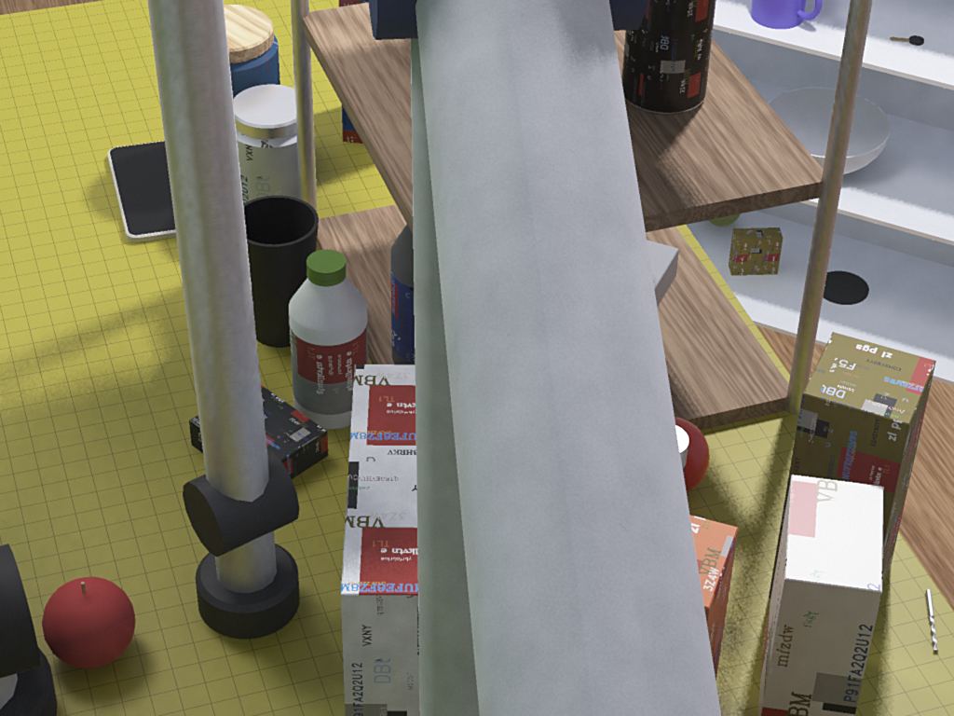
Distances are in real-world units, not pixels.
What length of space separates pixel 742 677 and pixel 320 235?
59.0 cm

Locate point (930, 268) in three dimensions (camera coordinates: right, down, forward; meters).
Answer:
(0.754, -0.150, 3.264)

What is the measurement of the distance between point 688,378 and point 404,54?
0.348 meters

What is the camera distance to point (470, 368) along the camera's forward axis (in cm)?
66.0

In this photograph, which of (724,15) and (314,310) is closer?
(314,310)

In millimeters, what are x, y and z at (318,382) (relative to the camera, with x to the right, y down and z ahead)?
(-124, 19, 1535)

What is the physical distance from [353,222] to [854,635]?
0.687 metres

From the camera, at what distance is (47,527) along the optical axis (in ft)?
4.839

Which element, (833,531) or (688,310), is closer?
(833,531)

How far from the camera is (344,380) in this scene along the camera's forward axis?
5.041 feet

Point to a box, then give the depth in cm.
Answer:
(823, 598), 122.8 cm

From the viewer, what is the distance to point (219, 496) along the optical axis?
51.97 inches

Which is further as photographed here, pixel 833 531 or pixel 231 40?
pixel 231 40

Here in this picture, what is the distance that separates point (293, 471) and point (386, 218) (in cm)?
32.9

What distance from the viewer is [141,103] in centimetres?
192.4

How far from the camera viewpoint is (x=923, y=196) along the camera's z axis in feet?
9.774

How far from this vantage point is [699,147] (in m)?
1.479

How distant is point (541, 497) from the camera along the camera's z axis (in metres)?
0.620
